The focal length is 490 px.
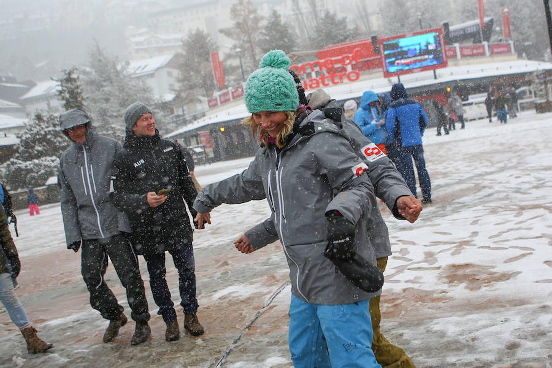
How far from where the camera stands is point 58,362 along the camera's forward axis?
12.3 ft

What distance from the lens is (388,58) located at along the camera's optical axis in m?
30.8

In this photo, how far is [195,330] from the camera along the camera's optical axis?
3824 mm

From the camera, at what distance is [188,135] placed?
37.2m

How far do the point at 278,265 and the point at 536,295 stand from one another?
2.71 meters

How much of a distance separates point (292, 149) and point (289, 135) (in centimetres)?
6

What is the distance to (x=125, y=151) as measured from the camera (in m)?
3.76

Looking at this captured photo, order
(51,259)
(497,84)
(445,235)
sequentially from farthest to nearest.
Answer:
(497,84)
(51,259)
(445,235)

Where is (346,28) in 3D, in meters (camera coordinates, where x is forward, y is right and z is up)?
(53.75, 7.67, 17.02)

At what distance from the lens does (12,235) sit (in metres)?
13.0

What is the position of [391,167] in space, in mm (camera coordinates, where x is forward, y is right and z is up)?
(2338, 552, 79)

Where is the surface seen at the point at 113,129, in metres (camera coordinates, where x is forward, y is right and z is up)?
(37.22, -12.34, 4.10)

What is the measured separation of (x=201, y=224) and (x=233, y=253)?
3814 mm

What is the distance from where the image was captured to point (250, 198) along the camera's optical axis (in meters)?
2.61

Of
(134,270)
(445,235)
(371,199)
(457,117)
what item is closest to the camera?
(371,199)

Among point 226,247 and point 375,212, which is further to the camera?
point 226,247

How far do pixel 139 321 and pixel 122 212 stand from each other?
896mm

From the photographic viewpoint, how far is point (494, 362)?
106 inches

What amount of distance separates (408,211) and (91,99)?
4474 centimetres

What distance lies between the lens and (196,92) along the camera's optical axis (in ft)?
200

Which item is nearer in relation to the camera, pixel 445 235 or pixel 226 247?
pixel 445 235

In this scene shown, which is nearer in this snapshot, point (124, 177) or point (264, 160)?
point (264, 160)

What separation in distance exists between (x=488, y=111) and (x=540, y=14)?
39.1m
